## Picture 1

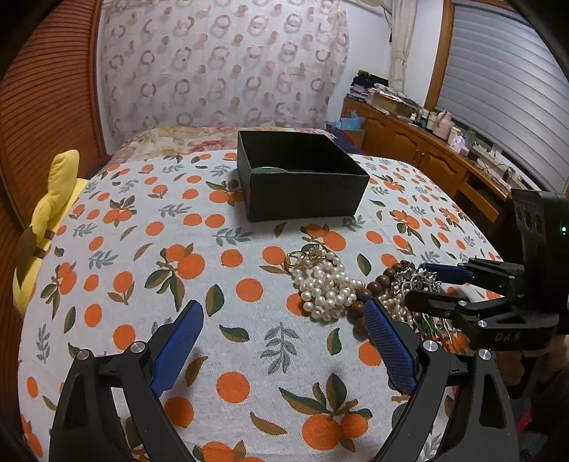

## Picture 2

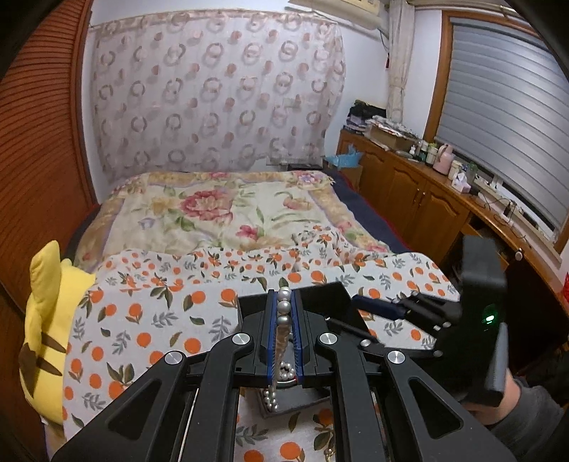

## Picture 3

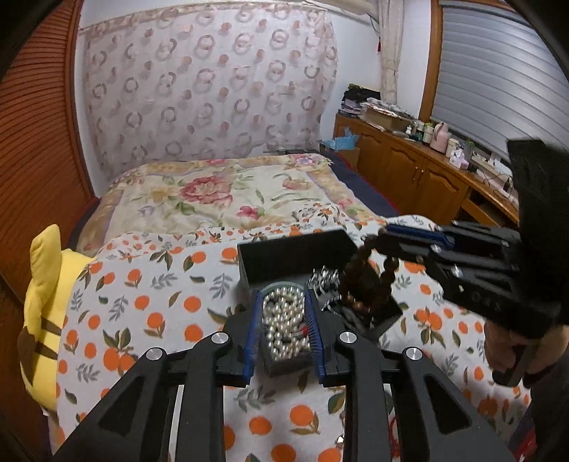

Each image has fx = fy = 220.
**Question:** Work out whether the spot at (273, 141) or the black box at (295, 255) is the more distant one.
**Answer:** spot at (273, 141)

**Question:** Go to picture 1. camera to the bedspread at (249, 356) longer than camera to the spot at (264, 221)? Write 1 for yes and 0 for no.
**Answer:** 0

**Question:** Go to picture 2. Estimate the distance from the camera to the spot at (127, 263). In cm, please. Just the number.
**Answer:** 46.8

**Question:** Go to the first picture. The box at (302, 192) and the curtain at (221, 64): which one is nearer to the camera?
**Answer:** box

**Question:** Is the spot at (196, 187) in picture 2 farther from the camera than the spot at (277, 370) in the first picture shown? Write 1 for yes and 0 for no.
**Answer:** 1

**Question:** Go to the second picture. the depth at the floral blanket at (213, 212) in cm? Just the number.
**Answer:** 94.6

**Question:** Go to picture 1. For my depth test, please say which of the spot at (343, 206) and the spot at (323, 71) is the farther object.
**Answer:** spot at (323, 71)

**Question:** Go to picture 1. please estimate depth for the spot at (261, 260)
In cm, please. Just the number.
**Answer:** 19.0

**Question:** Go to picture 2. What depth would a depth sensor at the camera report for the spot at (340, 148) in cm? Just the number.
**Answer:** 210.8

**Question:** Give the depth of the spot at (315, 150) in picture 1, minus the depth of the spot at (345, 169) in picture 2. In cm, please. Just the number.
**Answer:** -145.0

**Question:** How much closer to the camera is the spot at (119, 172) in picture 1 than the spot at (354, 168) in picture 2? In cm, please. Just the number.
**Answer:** 149.7

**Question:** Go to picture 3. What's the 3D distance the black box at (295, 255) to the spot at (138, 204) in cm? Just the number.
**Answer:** 86.9

